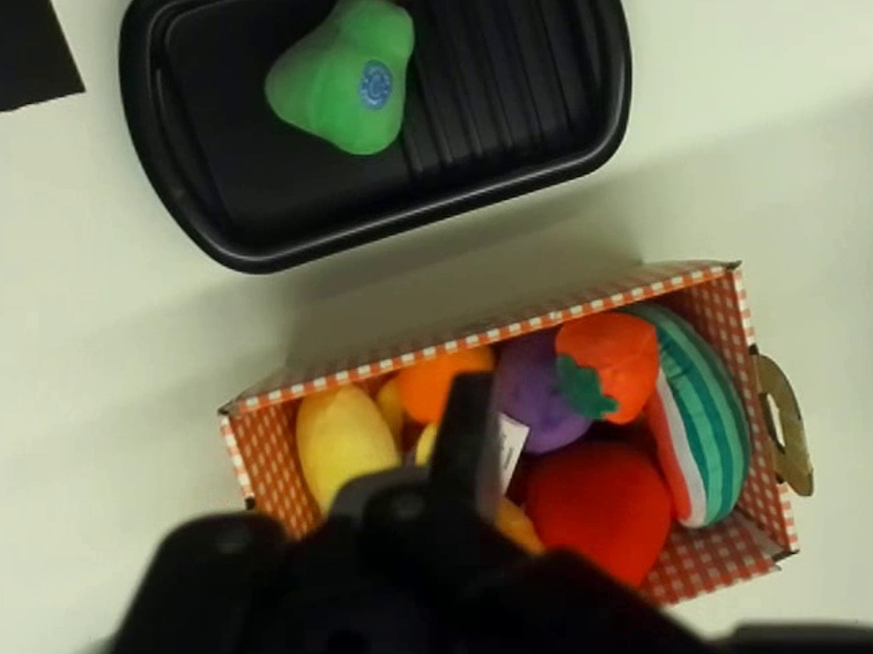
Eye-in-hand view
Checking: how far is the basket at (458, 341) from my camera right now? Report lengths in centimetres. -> Approx. 48.4 cm.
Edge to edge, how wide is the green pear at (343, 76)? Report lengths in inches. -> Approx. 3.0 in.
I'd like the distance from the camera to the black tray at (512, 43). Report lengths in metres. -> Approx. 0.541 m.
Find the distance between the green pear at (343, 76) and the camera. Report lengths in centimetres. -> Approx. 46.9 cm.
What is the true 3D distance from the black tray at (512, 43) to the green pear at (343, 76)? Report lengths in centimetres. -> Approx. 10.9 cm.
